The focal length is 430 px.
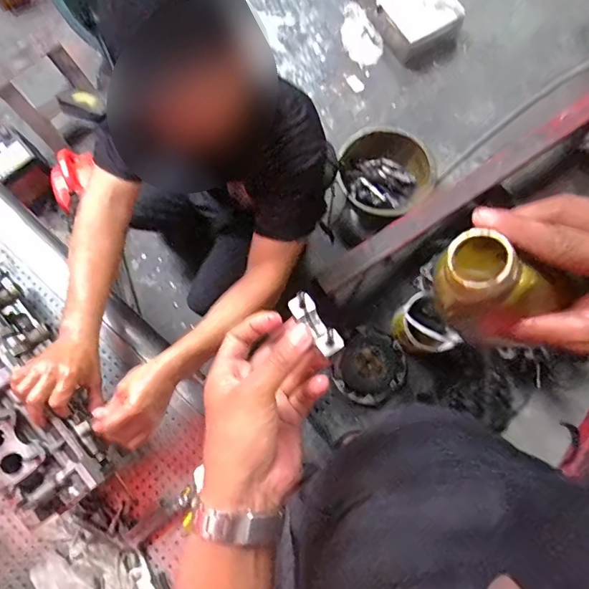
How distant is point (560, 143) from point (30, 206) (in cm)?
183.5

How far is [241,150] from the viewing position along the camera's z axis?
0.858 meters

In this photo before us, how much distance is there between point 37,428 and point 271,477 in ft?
1.672

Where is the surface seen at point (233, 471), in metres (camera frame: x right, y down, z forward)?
(-0.041, 0.119, 0.292)

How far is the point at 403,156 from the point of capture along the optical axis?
153.9 cm

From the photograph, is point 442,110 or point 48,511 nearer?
point 48,511

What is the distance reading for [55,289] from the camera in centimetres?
86.6

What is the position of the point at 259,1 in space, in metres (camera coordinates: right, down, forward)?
(-0.140, -1.181, 1.749)

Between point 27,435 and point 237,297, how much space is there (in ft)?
1.256

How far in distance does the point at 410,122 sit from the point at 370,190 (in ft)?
1.197

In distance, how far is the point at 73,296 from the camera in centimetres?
71.0

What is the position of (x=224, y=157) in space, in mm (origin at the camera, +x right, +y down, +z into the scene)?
(-140, -274, 870)

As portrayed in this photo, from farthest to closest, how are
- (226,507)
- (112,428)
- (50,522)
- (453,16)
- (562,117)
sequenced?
(453,16) > (562,117) > (50,522) > (112,428) > (226,507)

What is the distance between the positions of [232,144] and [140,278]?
87.6 cm

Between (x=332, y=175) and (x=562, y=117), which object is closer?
(x=332, y=175)

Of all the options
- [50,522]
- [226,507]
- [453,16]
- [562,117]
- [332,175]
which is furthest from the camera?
[453,16]

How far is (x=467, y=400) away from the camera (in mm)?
1455

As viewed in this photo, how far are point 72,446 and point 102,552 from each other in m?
0.259

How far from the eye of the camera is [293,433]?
0.345m

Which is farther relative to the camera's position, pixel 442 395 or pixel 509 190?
pixel 509 190

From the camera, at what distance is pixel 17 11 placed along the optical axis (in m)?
1.765

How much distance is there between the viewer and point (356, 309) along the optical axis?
144.8 centimetres

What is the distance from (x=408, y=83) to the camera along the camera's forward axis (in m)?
1.693
